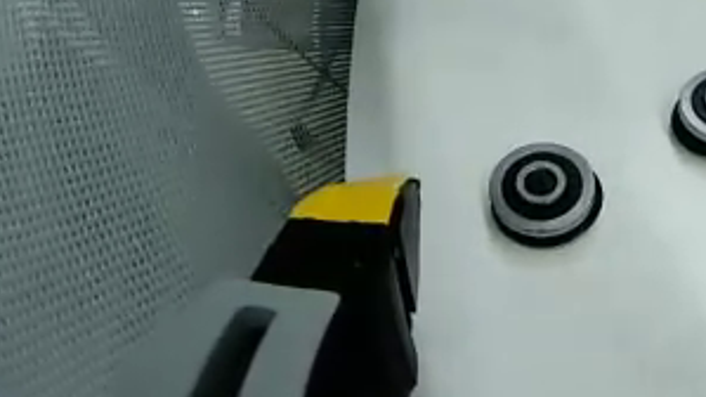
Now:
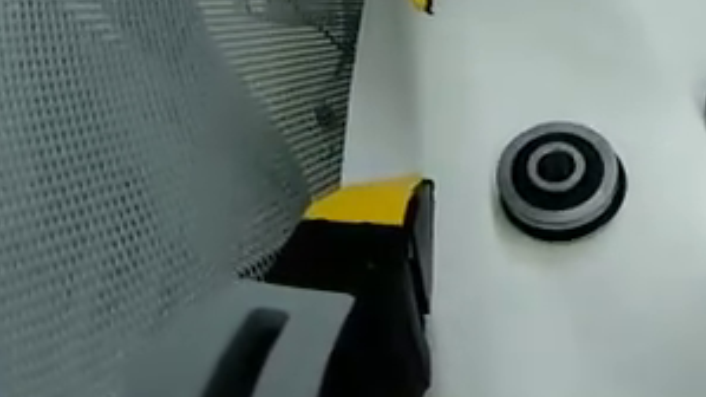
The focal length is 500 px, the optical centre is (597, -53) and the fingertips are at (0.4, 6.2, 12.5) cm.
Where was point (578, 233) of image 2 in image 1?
[561, 240]
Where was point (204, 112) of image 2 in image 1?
[202, 134]
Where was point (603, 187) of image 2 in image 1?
[582, 199]
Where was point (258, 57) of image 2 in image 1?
[245, 83]
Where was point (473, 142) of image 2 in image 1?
[463, 159]
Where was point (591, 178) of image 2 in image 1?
[572, 191]
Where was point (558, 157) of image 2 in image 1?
[542, 173]
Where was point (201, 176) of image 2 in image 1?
[203, 197]
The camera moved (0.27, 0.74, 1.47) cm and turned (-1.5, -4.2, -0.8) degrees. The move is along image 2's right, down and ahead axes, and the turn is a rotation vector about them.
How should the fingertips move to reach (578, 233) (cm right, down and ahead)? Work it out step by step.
In image 1: (561, 240)
Lens distortion: too large to triangulate
Estimated depth ≈ 14.5 cm
Right of the camera ≈ -0.6 cm
Down from the camera ≈ 9.4 cm
Offset = (right, down, depth) - fingertips = (-0.6, 9.4, 14.5) - (0.4, 6.2, 12.5) = (-1.0, 3.2, 2.0) cm
Would closing now pinch that exact spot? no
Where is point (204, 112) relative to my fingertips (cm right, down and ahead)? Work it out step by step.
In image 1: (202, 134)
Lens distortion: too large to triangulate
Estimated depth ≈ 14.8 cm
Right of the camera ≈ -16.0 cm
Down from the camera ≈ 6.7 cm
Offset = (right, down, depth) - fingertips = (-16.0, 6.7, 14.8) - (0.4, 6.2, 12.5) = (-16.4, 0.5, 2.3) cm
Would closing now pinch that exact spot? no
